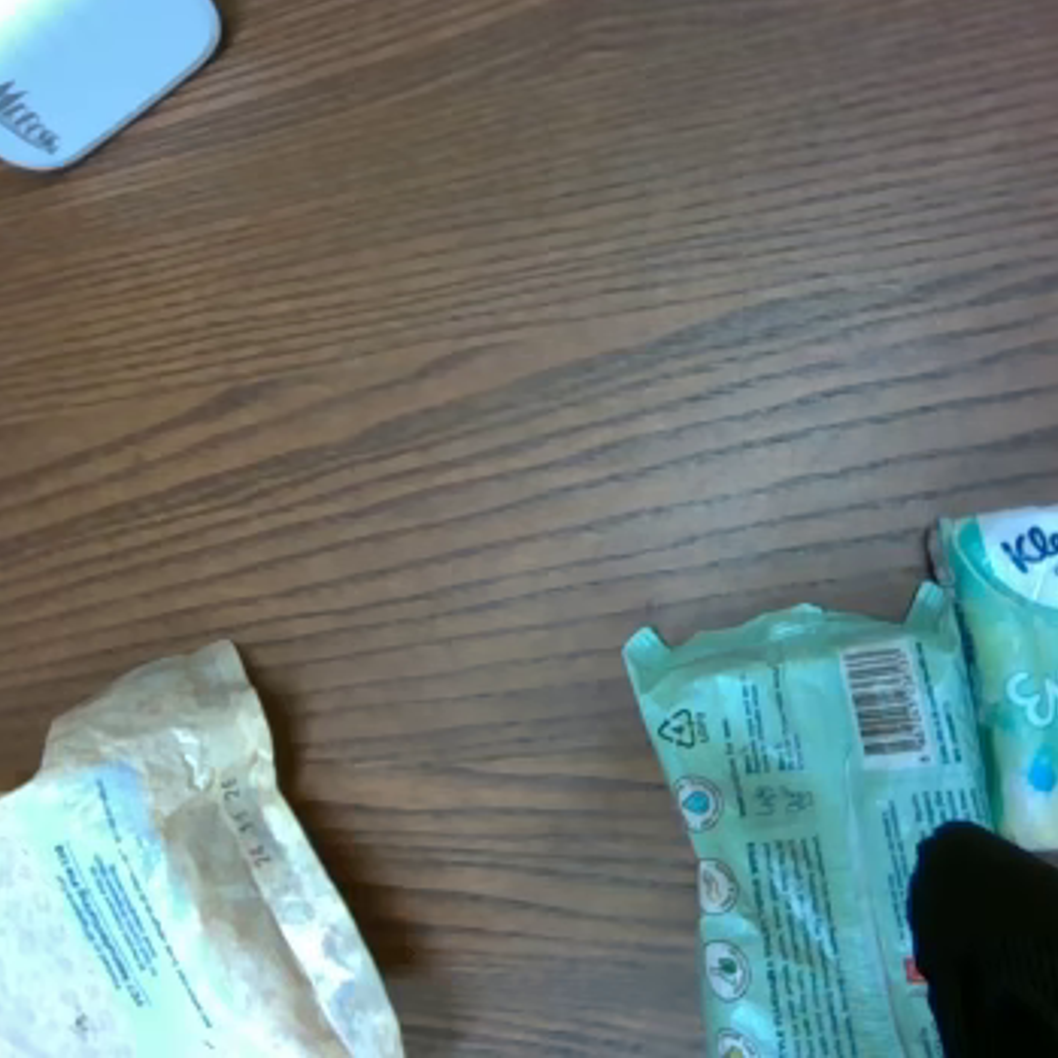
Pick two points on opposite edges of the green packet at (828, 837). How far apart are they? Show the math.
Physical size ~ 6.4 cm
Edges: (700, 859), (986, 810)
Size in the image = sqrt((986 - 700)**2 + (859 - 810)**2) = 290 px
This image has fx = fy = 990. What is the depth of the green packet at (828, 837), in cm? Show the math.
Depth = focal length * physical size / size in the image = 990 * 6.4 / 290 = 21.8 cm
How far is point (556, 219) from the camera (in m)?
0.284
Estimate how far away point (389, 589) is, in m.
0.291
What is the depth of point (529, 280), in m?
0.285
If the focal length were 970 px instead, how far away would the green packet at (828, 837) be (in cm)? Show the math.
Depth = focal length * physical size / size in the image = 970 * 6.4 / 290 = 21.4 cm
